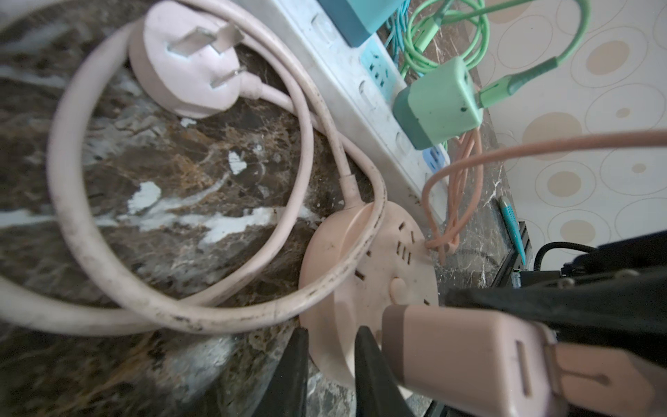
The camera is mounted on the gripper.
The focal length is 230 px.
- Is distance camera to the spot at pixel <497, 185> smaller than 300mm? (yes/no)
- no
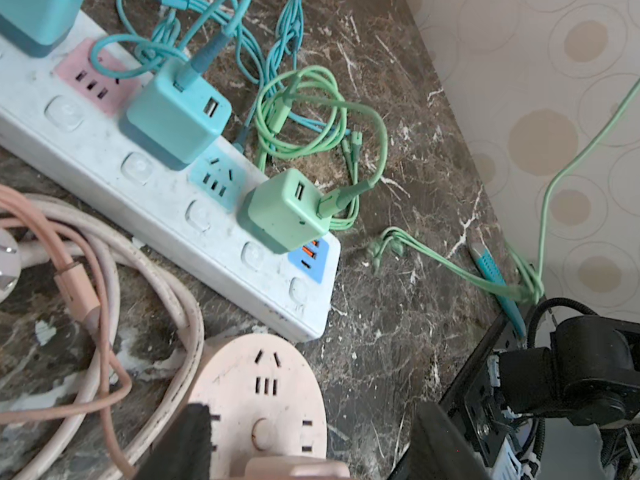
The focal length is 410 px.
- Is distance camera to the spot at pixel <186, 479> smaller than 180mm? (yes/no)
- yes
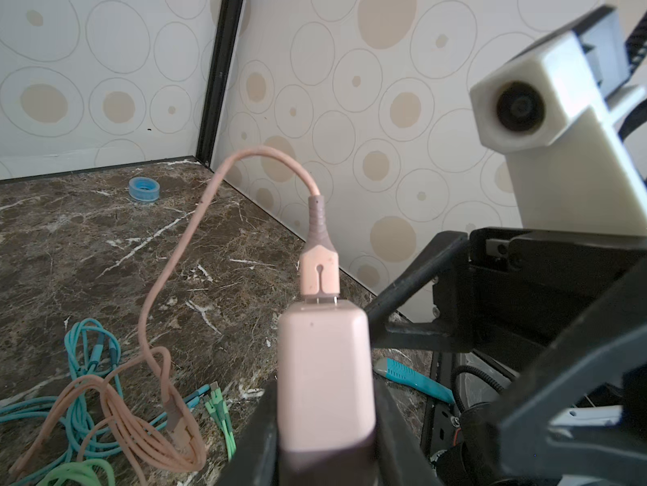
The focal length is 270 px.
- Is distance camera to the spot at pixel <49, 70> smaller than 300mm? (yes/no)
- no
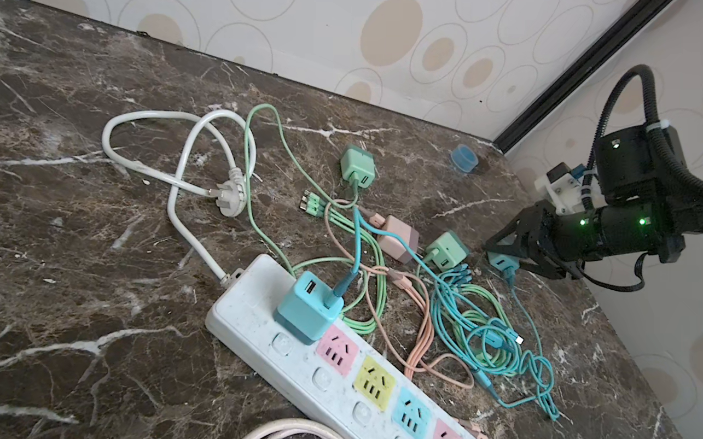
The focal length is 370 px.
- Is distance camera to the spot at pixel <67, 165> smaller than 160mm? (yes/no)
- no
